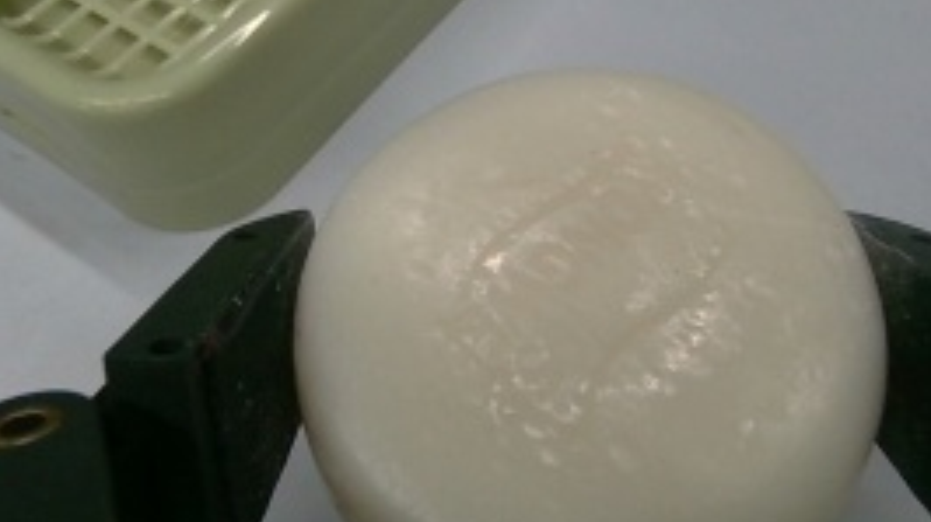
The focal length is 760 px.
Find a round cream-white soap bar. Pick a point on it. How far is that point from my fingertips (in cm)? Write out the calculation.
Where the fingertips would meet: pixel (569, 278), depth ≈ 11.2 cm
Round cream-white soap bar: pixel (589, 355), depth ≈ 7.1 cm
Ahead = object depth − fingertip depth = 7.1 − 11.2 = -4.1 cm
Right of the fingertips ≈ -0.1 cm
Down from the fingertips ≈ 0.5 cm
Distance = √(ahead² + right² + down²) = √((-4.1)² + (-0.1)² + 0.5²) = 4.1 cm
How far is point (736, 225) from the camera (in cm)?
7.7
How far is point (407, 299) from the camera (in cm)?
7.4
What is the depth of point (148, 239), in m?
0.144
